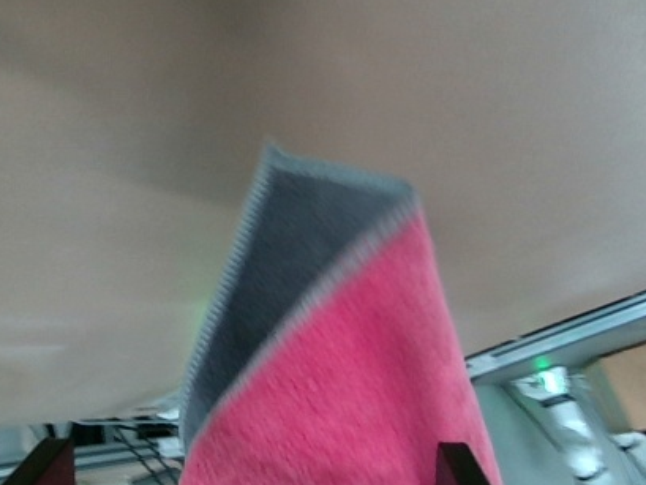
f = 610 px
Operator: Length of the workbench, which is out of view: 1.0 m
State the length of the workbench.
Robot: 1.0 m
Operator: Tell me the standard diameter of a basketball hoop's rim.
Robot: A standard basketball rim is 18 inches (about 46 cm) in diameter.
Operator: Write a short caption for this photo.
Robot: Pink and grey cloth held by a gripper
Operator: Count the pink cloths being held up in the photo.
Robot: One
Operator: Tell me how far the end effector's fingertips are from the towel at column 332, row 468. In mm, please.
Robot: 28 mm
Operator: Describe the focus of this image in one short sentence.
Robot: The image is soft and slightly blurry throughout.
